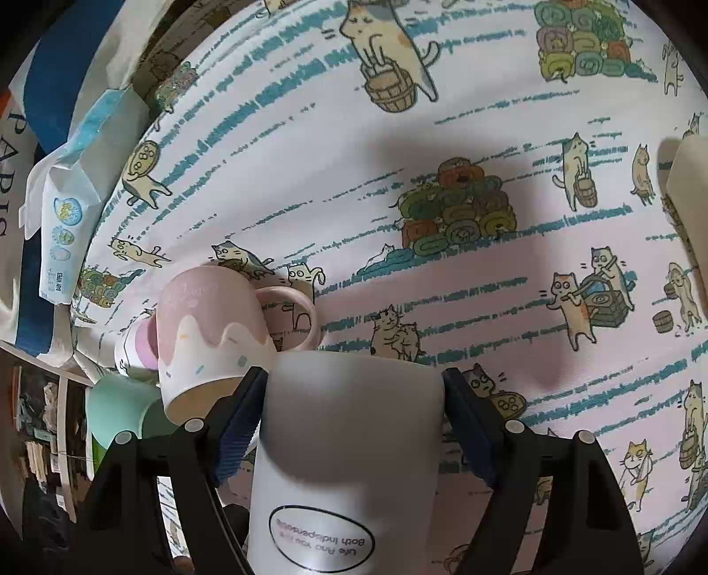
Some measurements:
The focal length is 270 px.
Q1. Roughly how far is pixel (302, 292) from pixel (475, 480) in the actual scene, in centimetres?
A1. About 17.0 centimetres

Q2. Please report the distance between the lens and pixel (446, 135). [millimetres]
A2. About 105 millimetres

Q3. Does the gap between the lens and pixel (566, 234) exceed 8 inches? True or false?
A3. False

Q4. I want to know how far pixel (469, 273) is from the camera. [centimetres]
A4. About 14.8 centimetres

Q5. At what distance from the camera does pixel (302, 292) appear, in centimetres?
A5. About 20.2 centimetres

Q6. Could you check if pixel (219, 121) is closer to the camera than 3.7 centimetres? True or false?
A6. False

